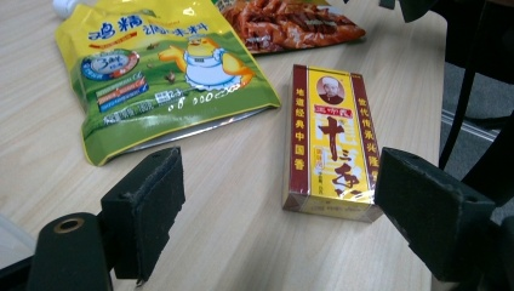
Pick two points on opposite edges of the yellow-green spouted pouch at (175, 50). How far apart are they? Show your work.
Physical size ≈ 14.5 cm
Edges: (72, 85), (234, 31)
Size in the image = √((234 - 72)² + (85 - 31)²) = 171 px
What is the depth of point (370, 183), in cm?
15.3
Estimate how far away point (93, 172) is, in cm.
16.6
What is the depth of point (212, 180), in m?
0.172
